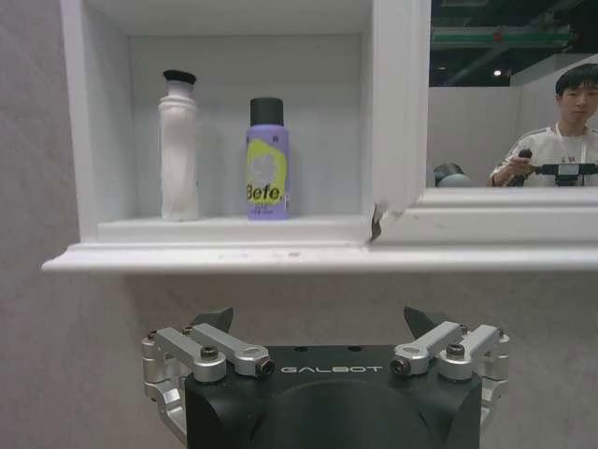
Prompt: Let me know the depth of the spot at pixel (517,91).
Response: In camera coordinates, the spot at pixel (517,91) has a depth of 37.3 cm.

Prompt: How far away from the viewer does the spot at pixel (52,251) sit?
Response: The spot at pixel (52,251) has a depth from the camera of 45.9 cm.

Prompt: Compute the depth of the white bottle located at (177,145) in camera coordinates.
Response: The white bottle located at (177,145) has a depth from the camera of 36.0 cm.

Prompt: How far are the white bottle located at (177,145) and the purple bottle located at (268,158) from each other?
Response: Taking depth into account, the white bottle located at (177,145) and the purple bottle located at (268,158) are 9.0 cm apart.

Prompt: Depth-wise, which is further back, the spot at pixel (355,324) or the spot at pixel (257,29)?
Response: Measured from the camera, the farther of the spot at pixel (355,324) and the spot at pixel (257,29) is the spot at pixel (355,324).

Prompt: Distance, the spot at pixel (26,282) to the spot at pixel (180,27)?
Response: In the real scene, the spot at pixel (26,282) and the spot at pixel (180,27) are separated by 36.8 cm, point to point.

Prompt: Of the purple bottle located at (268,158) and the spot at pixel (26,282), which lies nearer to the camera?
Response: Of the purple bottle located at (268,158) and the spot at pixel (26,282), nearest the camera position is the purple bottle located at (268,158).

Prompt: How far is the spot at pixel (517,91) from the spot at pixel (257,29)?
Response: The spot at pixel (257,29) lies at a distance from the spot at pixel (517,91) of about 28.2 cm.

